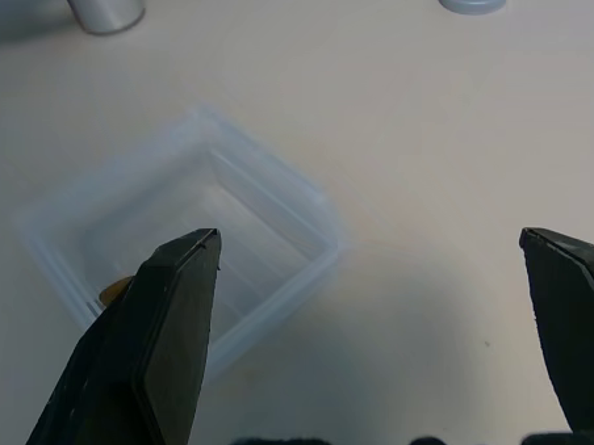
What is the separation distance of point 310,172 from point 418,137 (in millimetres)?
68

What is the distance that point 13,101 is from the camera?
1.290ft

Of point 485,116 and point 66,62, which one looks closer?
point 485,116

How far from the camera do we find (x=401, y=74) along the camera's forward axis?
0.342 meters

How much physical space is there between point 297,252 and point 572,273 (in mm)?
166

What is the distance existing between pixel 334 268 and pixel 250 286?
41mm

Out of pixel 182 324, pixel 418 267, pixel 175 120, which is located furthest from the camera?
pixel 175 120

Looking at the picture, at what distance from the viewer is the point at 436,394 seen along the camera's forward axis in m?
0.201

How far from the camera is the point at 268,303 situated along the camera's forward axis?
231 mm

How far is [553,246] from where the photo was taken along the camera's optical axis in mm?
109

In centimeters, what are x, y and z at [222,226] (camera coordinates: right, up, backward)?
(-3.8, -0.2, -27.4)

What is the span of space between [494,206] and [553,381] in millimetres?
168

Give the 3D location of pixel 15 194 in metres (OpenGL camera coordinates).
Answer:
(-0.170, 0.017, -0.322)

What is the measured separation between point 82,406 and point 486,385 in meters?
0.169

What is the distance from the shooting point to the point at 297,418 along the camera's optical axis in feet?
0.672

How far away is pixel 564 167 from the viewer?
0.875 ft

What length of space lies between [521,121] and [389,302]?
0.146m

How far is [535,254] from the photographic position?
0.378 feet

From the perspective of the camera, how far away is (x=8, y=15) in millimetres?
501

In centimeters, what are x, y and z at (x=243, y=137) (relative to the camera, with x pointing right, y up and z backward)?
(-3.2, 5.3, -32.3)

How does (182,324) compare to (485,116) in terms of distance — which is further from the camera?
(485,116)

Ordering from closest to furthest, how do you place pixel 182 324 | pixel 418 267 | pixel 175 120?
pixel 182 324 < pixel 418 267 < pixel 175 120

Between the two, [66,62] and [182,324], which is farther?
[66,62]
